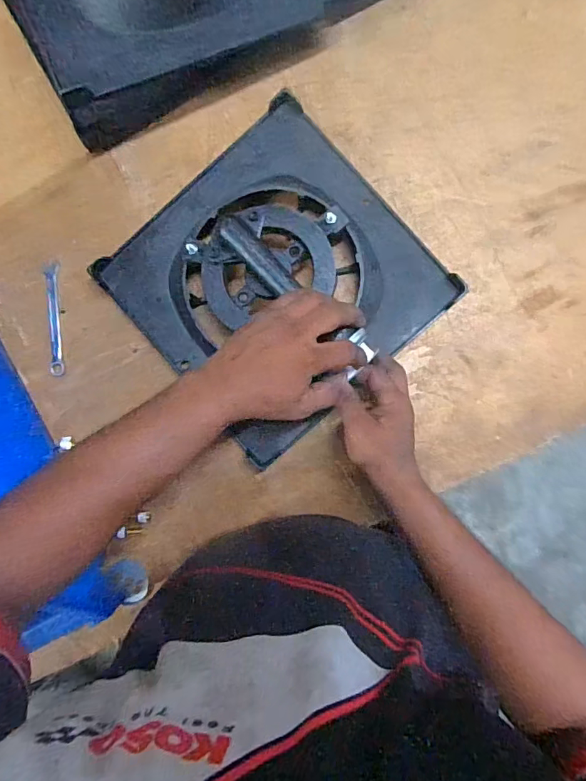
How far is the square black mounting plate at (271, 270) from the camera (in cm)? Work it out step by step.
Edge pixels: (172, 371), (374, 188)
Real size ≈ 28.3 cm
Size in the image = √((374 − 172)² + (371 − 188)²) = 273 px
Focal length ≈ 480 px
Depth = focal length × real size ÷ size in the image = 480 × 28.3 ÷ 273 = 49.8 cm
